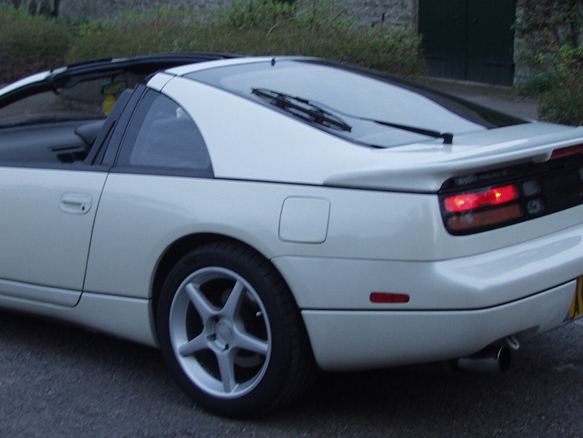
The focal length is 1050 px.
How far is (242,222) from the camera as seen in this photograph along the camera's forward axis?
375 centimetres

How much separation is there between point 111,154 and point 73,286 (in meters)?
0.57

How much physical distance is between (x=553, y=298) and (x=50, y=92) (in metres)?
2.52

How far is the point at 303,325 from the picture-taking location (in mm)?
3715

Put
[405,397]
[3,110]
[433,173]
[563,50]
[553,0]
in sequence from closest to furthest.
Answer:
[433,173] → [405,397] → [3,110] → [563,50] → [553,0]

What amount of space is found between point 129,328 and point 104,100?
1.13 m

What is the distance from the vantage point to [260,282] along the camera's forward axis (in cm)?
371

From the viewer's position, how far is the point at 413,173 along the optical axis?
3.52 meters

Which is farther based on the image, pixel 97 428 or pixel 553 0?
pixel 553 0

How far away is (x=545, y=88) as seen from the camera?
1557 cm

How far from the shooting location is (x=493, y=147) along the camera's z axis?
381cm

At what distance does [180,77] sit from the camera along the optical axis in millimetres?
4299

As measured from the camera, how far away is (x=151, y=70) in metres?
4.60

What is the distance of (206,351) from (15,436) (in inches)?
31.0

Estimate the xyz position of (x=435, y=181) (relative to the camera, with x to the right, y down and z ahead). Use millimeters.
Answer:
(475, -123, 3519)

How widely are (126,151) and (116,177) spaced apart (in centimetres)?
13

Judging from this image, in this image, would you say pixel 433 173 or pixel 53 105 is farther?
pixel 53 105

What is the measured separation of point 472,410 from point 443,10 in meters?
15.2

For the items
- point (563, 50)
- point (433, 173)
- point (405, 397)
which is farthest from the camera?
point (563, 50)

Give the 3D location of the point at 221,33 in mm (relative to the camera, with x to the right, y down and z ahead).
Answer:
(-926, -2463, 13954)

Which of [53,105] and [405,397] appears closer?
[405,397]

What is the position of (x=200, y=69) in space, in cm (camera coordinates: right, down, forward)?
(-38, -63, 440)

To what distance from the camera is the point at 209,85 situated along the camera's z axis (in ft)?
13.8
